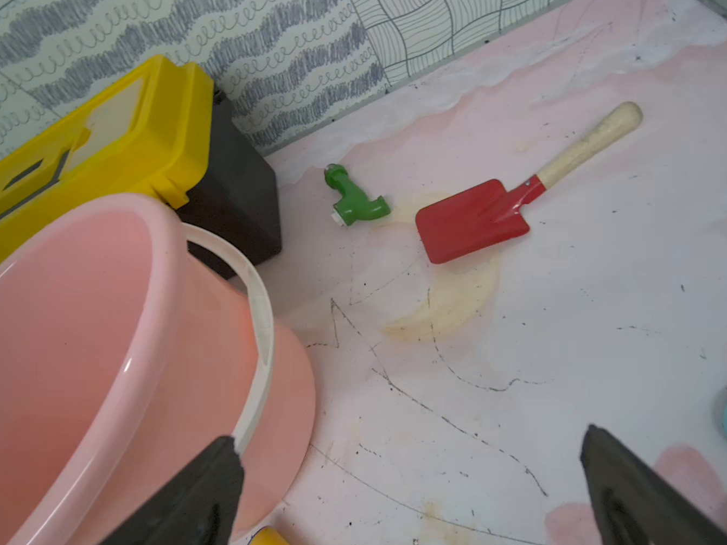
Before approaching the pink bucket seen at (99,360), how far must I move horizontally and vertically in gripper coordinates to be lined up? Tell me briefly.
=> Go 25.1 cm to the left and 12.1 cm down.
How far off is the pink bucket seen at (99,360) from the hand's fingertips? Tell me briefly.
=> That's about 32.2 cm.
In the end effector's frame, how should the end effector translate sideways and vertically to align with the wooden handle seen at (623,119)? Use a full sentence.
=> It's 17.2 cm to the right and 4.2 cm up in the gripper's frame.
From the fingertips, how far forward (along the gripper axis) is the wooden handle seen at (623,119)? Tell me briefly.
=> Approx. 24.4 cm.
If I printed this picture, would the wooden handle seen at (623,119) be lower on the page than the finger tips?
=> No.
